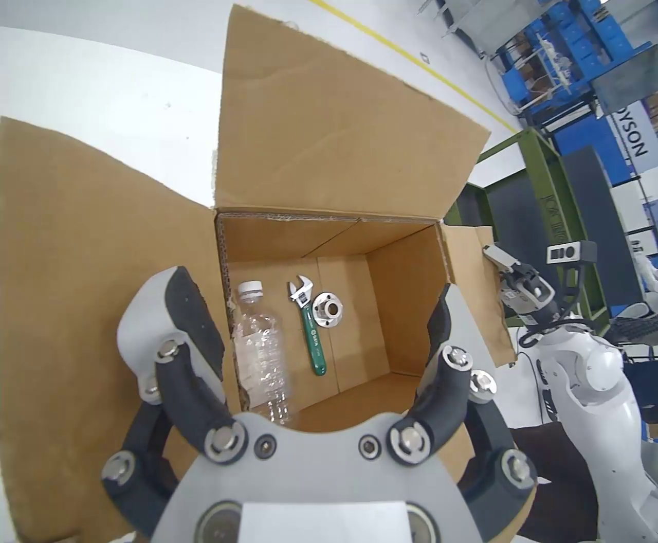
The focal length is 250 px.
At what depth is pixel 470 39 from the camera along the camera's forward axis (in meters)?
3.260

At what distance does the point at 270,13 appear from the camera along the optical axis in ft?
4.451

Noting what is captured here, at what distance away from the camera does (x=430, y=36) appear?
8.442 feet

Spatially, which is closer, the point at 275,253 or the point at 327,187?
the point at 327,187

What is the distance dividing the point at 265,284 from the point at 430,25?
3.931 m

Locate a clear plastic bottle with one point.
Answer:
[259,344]

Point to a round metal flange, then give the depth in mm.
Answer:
(327, 309), 383 mm

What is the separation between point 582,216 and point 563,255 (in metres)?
1.017

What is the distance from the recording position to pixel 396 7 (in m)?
2.331

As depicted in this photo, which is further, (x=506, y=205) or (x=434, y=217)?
(x=506, y=205)

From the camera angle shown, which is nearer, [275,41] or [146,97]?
[275,41]

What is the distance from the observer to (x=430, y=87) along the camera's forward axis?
2200 mm

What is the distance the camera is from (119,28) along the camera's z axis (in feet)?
2.870

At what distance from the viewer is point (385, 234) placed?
348 mm

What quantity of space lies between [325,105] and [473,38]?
4790 mm

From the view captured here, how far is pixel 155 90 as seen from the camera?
13.10 inches

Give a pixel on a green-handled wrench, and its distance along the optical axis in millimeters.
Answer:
(311, 330), 371 millimeters

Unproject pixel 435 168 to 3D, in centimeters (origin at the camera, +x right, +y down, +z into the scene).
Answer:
(12.8, -11.5, 26.8)

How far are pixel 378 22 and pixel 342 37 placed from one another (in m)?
0.733

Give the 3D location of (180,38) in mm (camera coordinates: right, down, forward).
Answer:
(-622, -1050, 1015)
